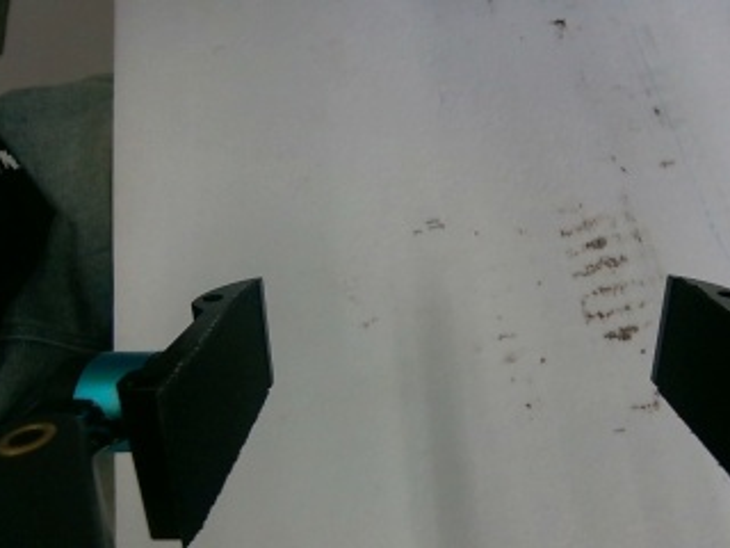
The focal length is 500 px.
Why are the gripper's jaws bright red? They aren't red; they're black.
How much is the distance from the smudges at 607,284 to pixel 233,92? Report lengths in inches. 8.9
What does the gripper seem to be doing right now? It is held open over a marked white surface with nothing between its jaws, so no clear task is visible.
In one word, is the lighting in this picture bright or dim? Dim
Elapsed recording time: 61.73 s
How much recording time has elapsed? 61.73 seconds
